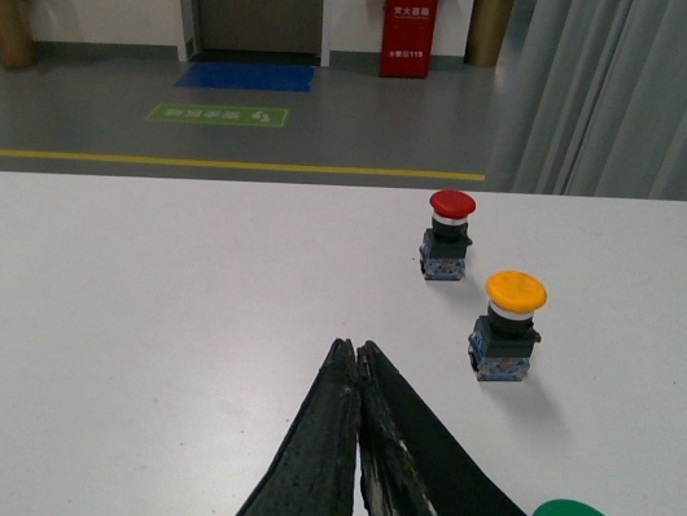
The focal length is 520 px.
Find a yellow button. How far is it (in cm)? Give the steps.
Location: (516, 292)
Opposite edges: (488, 292), (546, 292)
Span in the image = 546 − 488 = 58 px
Actual span ≈ 3.6 cm
Depth = focal length × actual span / span in the image = 520 × 3.6 / 58 = 32.3 cm
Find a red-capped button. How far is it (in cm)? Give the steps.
Location: (450, 204)
Opposite edges: (430, 204), (475, 204)
Span in the image = 475 − 430 = 45 px
Actual span ≈ 3.6 cm
Depth = focal length × actual span / span in the image = 520 × 3.6 / 45 = 41.6 cm
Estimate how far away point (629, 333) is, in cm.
40.5
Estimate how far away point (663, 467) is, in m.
0.310
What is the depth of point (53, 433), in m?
0.323
